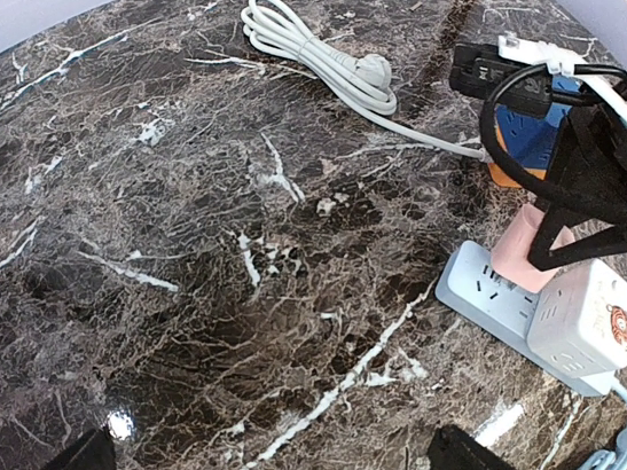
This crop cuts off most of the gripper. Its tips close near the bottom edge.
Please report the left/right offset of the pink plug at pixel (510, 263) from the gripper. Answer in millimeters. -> 148 mm to the right
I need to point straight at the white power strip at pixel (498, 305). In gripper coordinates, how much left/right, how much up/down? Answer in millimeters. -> 153 mm to the right, then 45 mm down
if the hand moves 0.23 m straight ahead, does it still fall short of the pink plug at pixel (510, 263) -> No
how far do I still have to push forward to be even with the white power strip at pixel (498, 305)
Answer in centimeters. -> 13.7 cm
